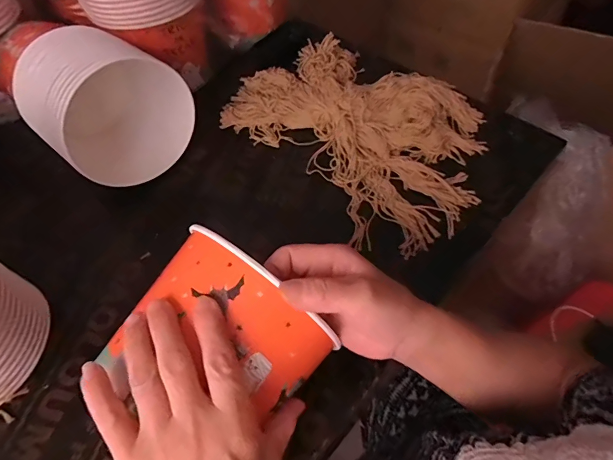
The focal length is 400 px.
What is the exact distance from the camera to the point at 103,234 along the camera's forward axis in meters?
0.524

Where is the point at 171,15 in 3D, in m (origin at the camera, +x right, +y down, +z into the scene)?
(-0.182, -0.290, 0.524)

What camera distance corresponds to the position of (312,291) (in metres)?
0.274

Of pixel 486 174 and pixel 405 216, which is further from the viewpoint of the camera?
pixel 486 174

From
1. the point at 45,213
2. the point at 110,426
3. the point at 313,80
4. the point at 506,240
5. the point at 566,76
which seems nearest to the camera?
the point at 110,426

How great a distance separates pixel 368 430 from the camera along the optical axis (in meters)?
0.609

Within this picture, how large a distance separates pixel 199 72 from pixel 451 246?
22.98 inches

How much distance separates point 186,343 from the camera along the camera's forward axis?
27.3 centimetres

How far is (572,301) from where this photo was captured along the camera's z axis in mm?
829

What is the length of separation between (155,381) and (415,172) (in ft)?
1.259

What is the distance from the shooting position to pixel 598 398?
301mm

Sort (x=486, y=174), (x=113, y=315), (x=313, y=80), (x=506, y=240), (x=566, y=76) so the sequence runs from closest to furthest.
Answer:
(x=113, y=315) → (x=313, y=80) → (x=486, y=174) → (x=506, y=240) → (x=566, y=76)

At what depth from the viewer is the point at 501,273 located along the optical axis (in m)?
0.807

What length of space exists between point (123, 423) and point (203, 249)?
11.7 centimetres

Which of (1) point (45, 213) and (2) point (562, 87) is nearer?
(1) point (45, 213)

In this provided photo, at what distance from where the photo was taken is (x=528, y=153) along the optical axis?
602mm

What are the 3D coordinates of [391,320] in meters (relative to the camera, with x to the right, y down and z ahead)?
(0.060, 0.063, 0.286)

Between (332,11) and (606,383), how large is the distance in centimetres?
154.2

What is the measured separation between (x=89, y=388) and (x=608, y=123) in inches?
63.30

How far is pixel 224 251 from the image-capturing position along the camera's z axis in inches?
11.66

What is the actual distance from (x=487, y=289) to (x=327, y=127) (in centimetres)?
51.4

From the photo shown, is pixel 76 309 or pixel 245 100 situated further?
pixel 245 100

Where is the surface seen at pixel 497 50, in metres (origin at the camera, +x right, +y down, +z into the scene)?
(0.578, -0.545, 1.147)
